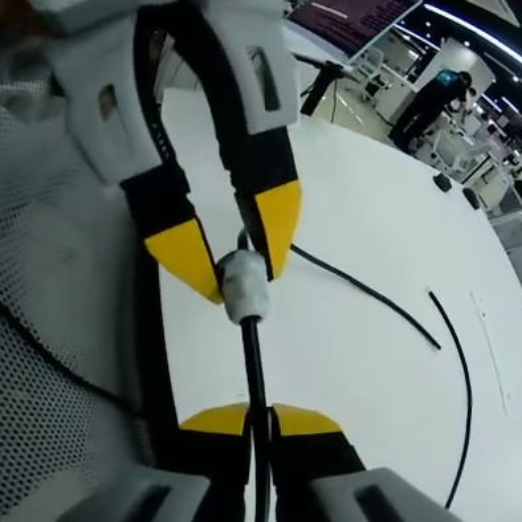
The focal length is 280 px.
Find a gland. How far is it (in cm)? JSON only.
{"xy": [244, 286], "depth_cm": 11.1}
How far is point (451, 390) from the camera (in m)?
0.32
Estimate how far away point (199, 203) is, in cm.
29.6
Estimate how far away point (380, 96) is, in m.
3.52
